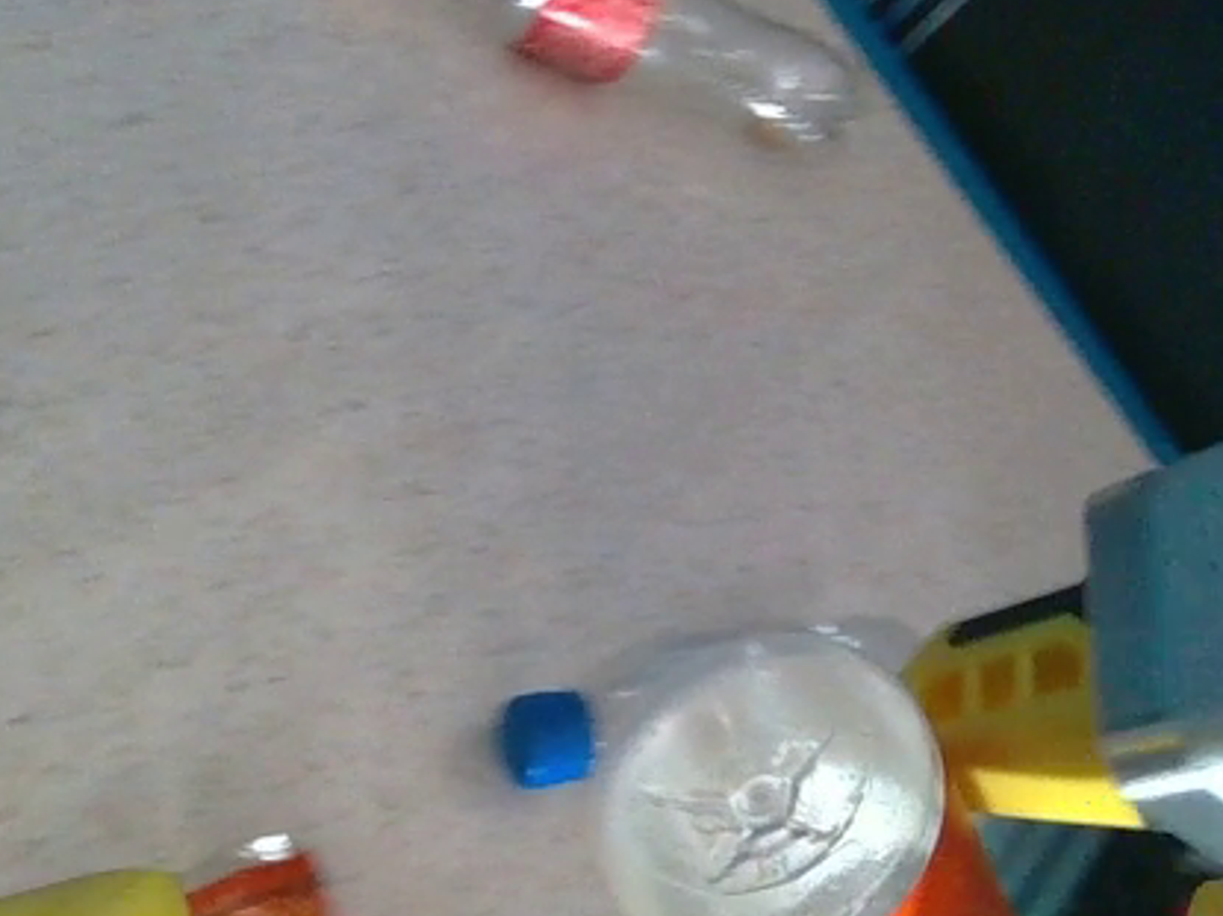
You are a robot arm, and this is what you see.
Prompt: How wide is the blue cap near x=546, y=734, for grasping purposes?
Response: approx. 3.1 centimeters

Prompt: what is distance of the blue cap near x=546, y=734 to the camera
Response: approx. 36.3 centimeters

